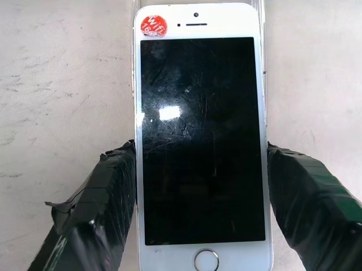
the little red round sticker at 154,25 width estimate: 1.1 cm
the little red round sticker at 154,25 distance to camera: 9.5 cm
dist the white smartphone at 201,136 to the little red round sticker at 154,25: 5.2 cm
